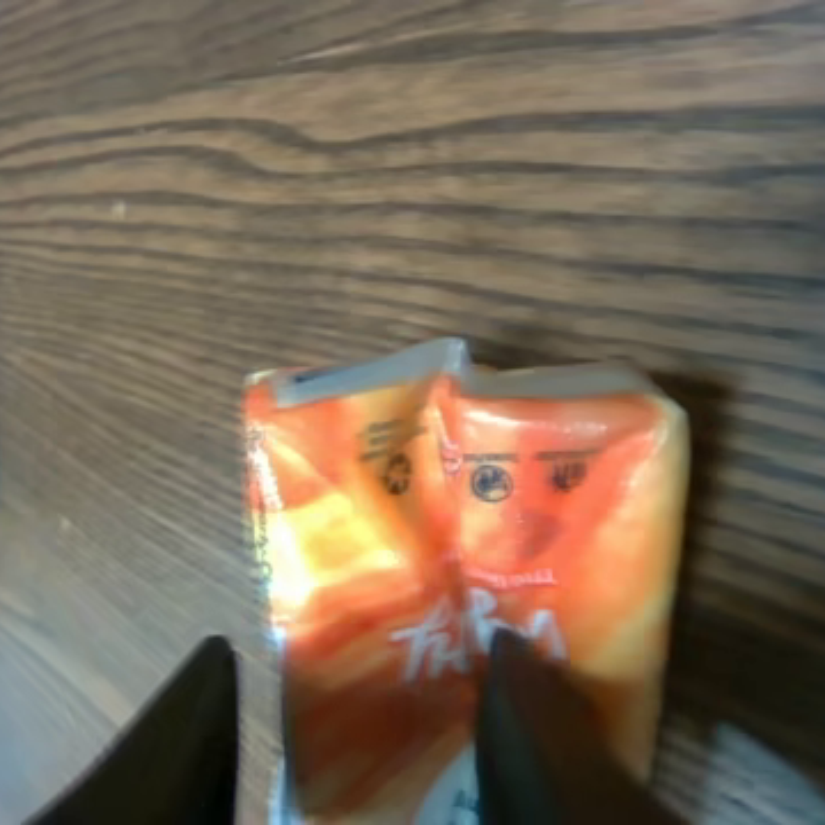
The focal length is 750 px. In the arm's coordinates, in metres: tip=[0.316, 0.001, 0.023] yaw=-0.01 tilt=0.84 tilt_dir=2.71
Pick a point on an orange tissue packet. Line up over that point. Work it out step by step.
Orange tissue packet: at (466, 491)
Spot straight below the gripper: (345, 677)
Error right in the image ≈ 0.016 m
Error up in the image ≈ 0.027 m
Image right, in the arm's axes = (cos(yaw), sin(yaw)) = (cos(-0.01), sin(-0.01)) = (1.000, -0.010)
Image up, in the arm's axes = (-sin(yaw), cos(yaw)) = (0.010, 1.000)
Move = error right × image right + error up × image up = 0.016 × (1.000, -0.010) + 0.027 × (0.010, 1.000) = (0.016, 0.027) m
Target = tip + move = (0.316, 0.001) + (0.016, 0.027) = (0.332, 0.028) m
Length of the move = √(0.016² + 0.027²) = 0.031 m
Lined up before the move (within 0.02 m)? 0.031 ≥ 0.02, so no
